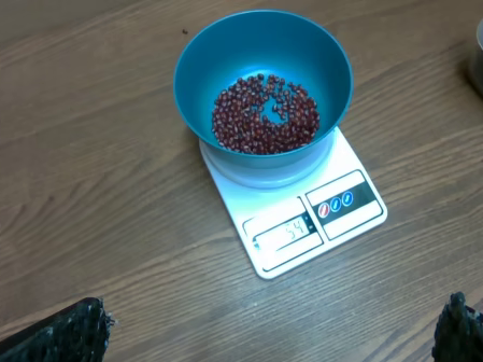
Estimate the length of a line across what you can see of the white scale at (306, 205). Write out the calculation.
Physical size: about 15.1 cm
Edges: (229, 213), (355, 154)
Size in the image = sqrt((355 - 229)^2 + (213 - 154)^2) = 139 px
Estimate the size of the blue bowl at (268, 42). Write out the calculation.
Physical size: about 16.3 cm
Edges: (205, 142), (320, 27)
Size in the image = sqrt((320 - 205)^2 + (142 - 27)^2) = 163 px
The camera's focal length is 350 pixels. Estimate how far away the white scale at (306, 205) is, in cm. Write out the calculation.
Distance = focal length * physical size / size in the image = 350 * 15.1 / 139 = 38.0 cm
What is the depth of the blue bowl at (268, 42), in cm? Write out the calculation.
Distance = focal length * physical size / size in the image = 350 * 16.3 / 163 = 35.0 cm
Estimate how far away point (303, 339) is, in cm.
33.8
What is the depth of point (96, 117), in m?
0.429
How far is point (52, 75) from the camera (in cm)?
45.3
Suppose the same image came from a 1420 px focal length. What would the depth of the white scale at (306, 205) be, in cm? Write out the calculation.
Distance = focal length * physical size / size in the image = 1420 * 15.1 / 139 = 154.3 cm
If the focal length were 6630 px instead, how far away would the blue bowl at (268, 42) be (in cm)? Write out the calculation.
Distance = focal length * physical size / size in the image = 6630 * 16.3 / 163 = 663.0 cm
